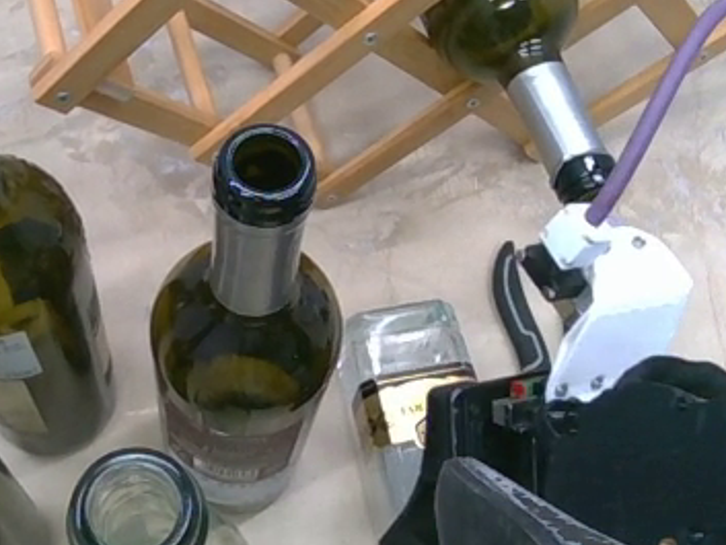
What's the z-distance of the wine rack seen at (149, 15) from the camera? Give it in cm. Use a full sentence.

The range from the camera to the wine rack seen at (149, 15) is 37.6 centimeters.

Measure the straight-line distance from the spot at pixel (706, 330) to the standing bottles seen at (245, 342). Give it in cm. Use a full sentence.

The Euclidean distance from the spot at pixel (706, 330) to the standing bottles seen at (245, 342) measures 37.7 centimeters.

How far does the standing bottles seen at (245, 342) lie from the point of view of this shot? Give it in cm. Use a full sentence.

In this image, the depth of the standing bottles seen at (245, 342) is roughly 30.7 centimeters.

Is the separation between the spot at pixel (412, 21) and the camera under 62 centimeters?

yes

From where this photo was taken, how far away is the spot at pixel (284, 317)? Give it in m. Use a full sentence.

The spot at pixel (284, 317) has a depth from the camera of 0.309 meters.

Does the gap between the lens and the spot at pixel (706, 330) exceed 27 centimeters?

yes

